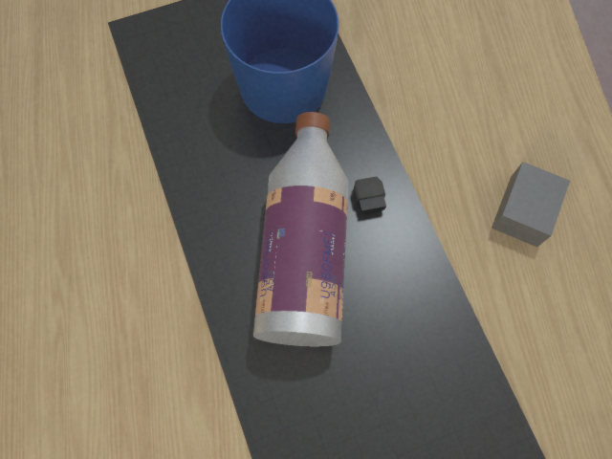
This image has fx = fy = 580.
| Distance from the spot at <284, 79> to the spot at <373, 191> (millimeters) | 123 millimeters |
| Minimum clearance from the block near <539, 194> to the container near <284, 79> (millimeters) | 187 millimeters |
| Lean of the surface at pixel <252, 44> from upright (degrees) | 5 deg |
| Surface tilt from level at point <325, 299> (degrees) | 36 deg |
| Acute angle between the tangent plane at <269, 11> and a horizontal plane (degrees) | 86 deg |
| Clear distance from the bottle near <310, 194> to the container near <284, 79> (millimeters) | 14 millimeters |
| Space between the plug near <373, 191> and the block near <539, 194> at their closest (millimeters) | 97 millimeters |
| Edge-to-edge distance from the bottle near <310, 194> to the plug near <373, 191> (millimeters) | 12 millimeters |
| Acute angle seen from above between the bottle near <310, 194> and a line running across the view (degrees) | 86 deg |
